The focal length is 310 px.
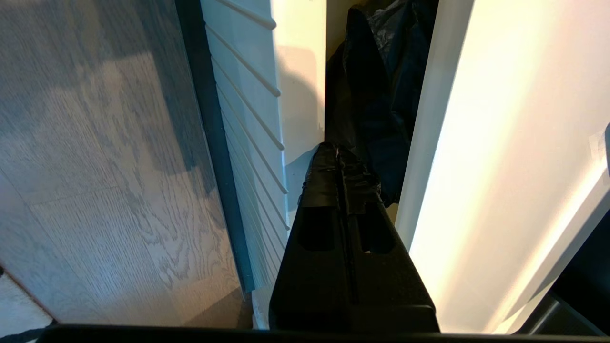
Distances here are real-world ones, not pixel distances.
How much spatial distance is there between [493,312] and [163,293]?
64.8 cm

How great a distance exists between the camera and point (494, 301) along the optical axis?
0.346m

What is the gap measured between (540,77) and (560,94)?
29mm

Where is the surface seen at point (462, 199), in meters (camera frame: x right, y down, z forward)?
(0.099, 0.017, 0.195)

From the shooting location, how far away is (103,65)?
42.3 cm

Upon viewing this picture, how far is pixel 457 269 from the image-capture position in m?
0.255

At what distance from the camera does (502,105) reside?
160 mm

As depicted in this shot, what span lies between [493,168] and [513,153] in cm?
1.6

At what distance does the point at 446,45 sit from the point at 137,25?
430 mm

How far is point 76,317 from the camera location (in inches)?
24.64

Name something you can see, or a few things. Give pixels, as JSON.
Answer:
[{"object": "compact black folding umbrella", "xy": [381, 95]}]

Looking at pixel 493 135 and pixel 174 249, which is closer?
pixel 493 135

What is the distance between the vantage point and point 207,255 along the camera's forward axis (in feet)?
2.261

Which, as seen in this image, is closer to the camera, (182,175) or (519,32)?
(519,32)

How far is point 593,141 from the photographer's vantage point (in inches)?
8.81

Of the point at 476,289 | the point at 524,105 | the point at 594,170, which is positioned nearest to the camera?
the point at 524,105

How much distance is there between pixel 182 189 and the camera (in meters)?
0.577

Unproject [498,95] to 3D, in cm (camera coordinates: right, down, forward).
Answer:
(9.7, -3.9, 15.4)
